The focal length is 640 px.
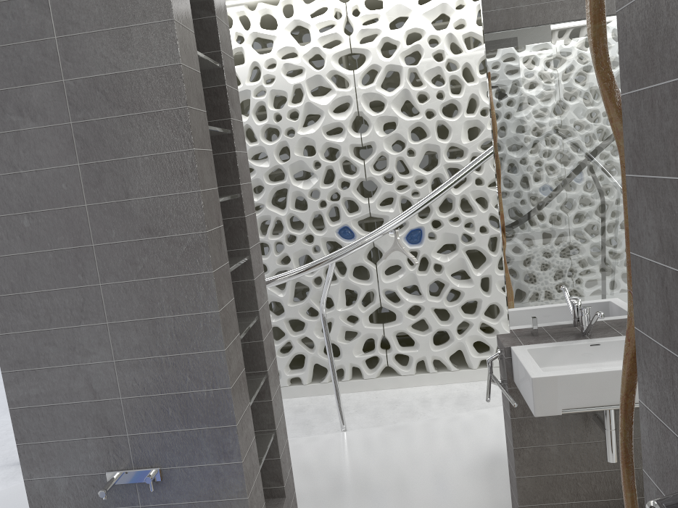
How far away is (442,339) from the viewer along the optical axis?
19.9 feet

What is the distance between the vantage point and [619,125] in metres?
1.29

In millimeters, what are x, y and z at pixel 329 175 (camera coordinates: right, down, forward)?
(-90, -746, 6138)

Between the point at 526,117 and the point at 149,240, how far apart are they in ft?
5.19

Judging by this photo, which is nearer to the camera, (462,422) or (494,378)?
(494,378)

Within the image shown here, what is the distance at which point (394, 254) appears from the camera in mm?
5041

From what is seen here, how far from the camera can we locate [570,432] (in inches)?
106

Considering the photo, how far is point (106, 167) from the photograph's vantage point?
2.08 metres

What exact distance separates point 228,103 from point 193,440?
4.30ft

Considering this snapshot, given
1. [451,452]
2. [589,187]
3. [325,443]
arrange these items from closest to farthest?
[589,187], [451,452], [325,443]

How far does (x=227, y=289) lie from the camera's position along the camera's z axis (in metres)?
2.25

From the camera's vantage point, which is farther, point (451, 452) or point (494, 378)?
point (451, 452)

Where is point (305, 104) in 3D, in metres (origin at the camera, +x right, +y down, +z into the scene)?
(-0.26, -1.14, 4.93)

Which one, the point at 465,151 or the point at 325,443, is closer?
the point at 325,443

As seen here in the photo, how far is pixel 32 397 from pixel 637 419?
7.74ft

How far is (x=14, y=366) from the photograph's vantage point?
2205 mm

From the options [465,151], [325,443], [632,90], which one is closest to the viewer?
[632,90]

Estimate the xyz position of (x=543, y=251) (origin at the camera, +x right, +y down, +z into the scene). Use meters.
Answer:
(0.86, -0.01, 2.73)

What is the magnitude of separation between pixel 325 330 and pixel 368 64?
2046mm

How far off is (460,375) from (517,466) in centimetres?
241

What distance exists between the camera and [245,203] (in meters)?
2.68

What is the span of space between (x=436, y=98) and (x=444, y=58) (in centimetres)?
31

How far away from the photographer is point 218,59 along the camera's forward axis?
8.44 ft
